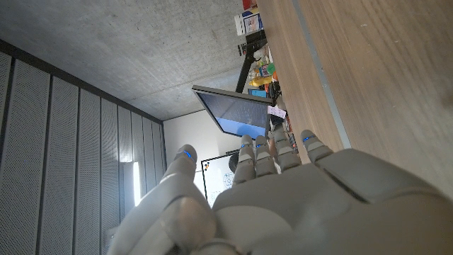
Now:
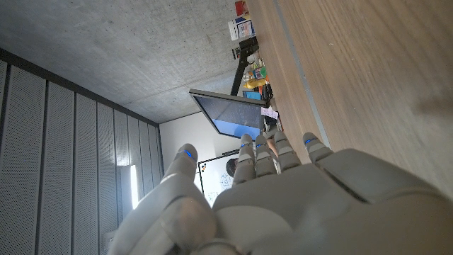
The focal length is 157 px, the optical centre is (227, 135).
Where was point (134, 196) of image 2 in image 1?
[137, 194]
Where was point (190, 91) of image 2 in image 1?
[194, 88]
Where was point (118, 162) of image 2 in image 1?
[121, 159]
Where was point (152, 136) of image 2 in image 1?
[156, 133]
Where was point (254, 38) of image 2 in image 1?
[262, 32]
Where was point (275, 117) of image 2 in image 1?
[283, 116]
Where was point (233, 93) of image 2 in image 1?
[238, 91]
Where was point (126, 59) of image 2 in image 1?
[130, 55]
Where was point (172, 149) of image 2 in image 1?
[175, 147]
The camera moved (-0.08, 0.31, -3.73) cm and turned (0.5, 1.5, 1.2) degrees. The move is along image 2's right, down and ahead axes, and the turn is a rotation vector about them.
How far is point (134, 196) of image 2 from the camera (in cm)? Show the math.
Same point in image 1: (137, 194)
Lens distortion: small, but non-square pixels can throw off triangulation
Depth by eye ≈ 165.1 cm
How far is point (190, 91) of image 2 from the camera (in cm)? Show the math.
Same point in image 1: (194, 88)
Lens distortion: small
Without the rotation = (194, 88) rotated by (-0.5, -1.5, -1.2) degrees = (189, 90)
Shift in x = 189 - 190 = -1 px, too small to triangulate
Depth by eye ≈ 75.9 cm
